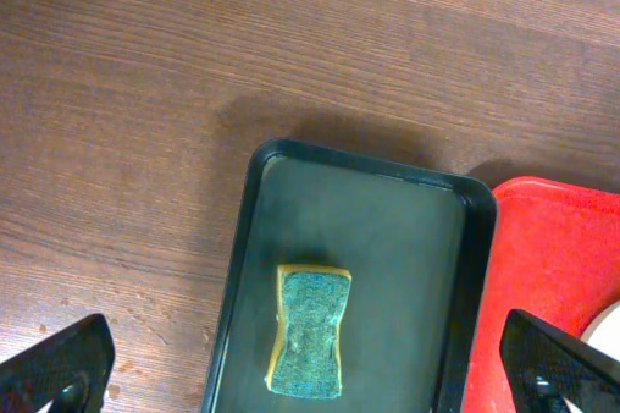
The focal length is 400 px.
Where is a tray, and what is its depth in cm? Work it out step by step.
Location: (391, 221)
Endpoints: (229, 272), (474, 322)
Size in pixels = √((474 - 229)² + (322 - 272)²) = 250 px
Actual size ≈ 19.4 cm
Distance = focal length × actual size / size in pixels = 400 × 19.4 / 250 = 31.0 cm
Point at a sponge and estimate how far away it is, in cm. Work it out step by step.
Location: (313, 286)
Endpoints: (277, 328), (339, 334)
Size in pixels = √((339 - 277)² + (334 - 328)²) = 62 px
Actual size ≈ 4.7 cm
Distance = focal length × actual size / size in pixels = 400 × 4.7 / 62 = 30.3 cm
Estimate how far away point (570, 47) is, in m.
0.354
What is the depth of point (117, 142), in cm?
32.1
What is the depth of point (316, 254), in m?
0.324
